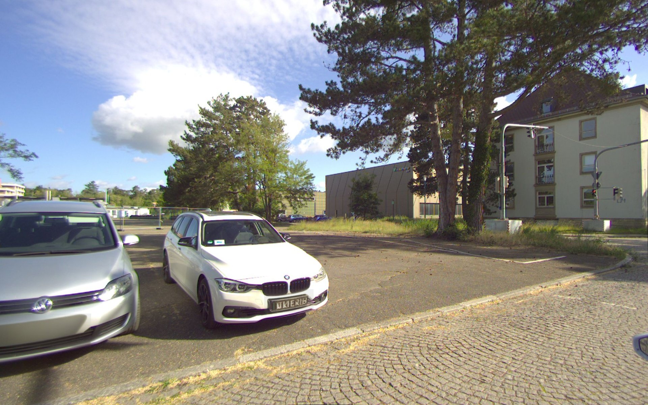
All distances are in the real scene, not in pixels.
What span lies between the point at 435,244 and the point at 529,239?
421cm

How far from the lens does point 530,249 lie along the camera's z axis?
11.8 meters

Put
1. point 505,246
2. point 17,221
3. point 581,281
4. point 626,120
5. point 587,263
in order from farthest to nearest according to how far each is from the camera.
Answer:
point 626,120
point 505,246
point 587,263
point 581,281
point 17,221

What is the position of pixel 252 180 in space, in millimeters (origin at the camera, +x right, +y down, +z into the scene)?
(-9704, -3126, 43381)

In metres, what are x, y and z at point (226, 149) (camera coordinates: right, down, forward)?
(-14.15, -7.61, 47.10)

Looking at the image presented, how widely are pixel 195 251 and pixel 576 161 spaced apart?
4269cm

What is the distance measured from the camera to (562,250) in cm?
1166

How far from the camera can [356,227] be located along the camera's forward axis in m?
22.8

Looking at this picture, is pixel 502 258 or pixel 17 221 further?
pixel 502 258

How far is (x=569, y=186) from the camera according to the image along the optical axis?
36439 mm

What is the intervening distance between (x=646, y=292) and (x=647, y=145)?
3856 cm

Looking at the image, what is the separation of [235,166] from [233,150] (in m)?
5.50

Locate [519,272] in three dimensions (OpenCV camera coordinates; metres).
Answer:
(4.70, 1.58, 8.08)

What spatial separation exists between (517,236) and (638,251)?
4.15 m

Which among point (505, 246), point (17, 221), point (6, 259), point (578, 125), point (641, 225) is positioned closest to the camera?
point (6, 259)

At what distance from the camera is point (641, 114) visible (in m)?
32.6

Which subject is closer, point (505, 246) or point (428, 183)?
point (505, 246)

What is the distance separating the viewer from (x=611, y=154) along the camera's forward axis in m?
33.4

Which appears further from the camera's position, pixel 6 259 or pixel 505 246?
pixel 505 246

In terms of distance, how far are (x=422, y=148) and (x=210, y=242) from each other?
1639 inches

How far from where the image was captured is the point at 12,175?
12.2 metres

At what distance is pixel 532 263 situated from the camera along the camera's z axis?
9.30 m

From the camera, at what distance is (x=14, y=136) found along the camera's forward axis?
476 inches
